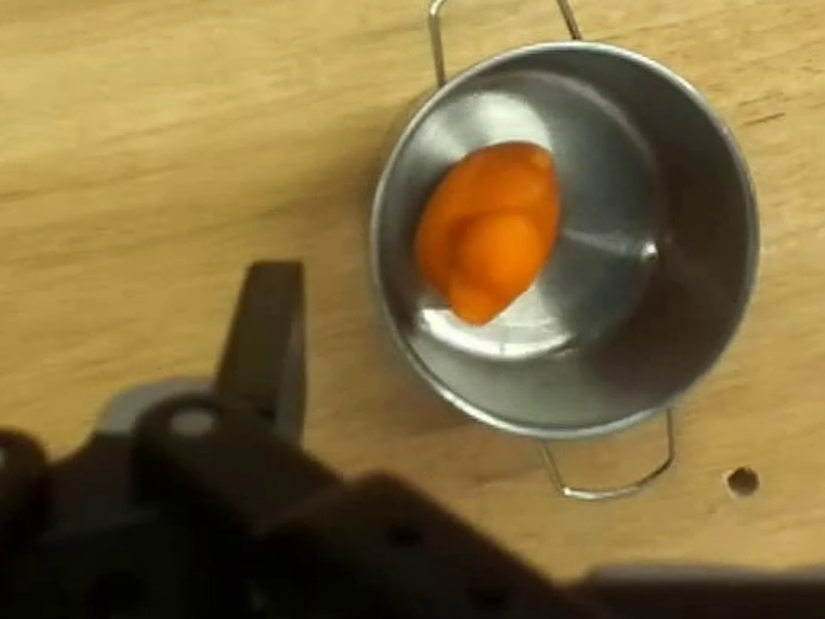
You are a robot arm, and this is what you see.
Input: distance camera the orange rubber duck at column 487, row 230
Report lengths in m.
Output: Looks like 0.30 m.
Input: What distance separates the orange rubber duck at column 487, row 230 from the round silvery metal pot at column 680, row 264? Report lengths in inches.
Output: Estimated: 3 in.
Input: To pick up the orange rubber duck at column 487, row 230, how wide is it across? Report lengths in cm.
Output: Approximately 3 cm.
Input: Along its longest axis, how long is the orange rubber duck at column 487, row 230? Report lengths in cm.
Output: That's around 5 cm.
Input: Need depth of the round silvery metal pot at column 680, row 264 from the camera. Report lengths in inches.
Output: About 13 in from the camera.
